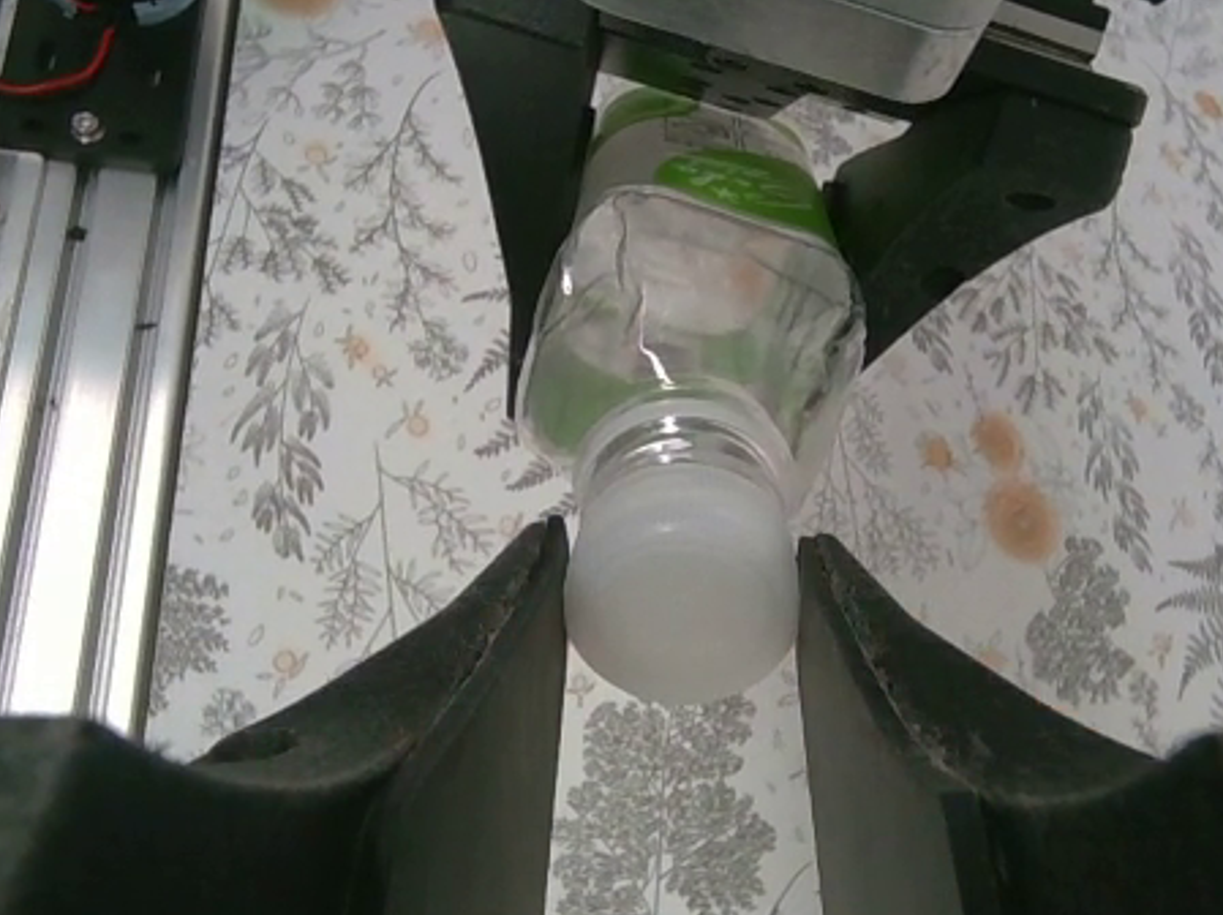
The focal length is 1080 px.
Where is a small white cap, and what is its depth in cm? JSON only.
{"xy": [682, 592], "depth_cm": 13.7}
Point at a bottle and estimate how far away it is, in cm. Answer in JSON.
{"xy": [695, 352], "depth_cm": 17.4}
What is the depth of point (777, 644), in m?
0.142
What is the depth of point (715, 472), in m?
0.142
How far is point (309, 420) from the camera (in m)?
0.432
